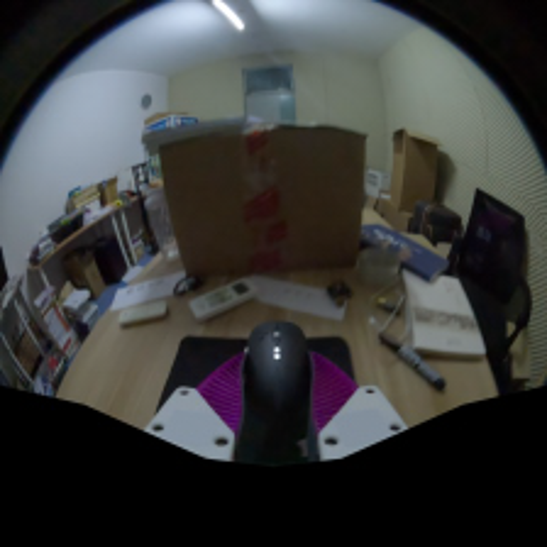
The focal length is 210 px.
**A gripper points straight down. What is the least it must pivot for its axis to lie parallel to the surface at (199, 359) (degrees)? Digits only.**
89

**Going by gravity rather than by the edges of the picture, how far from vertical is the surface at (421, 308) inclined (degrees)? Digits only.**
89

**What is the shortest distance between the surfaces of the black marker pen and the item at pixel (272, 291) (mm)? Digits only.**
75

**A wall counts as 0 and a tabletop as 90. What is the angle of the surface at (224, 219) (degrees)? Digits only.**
1

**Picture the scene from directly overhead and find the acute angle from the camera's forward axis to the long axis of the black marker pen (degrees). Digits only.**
26

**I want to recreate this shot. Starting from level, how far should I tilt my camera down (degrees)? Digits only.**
33

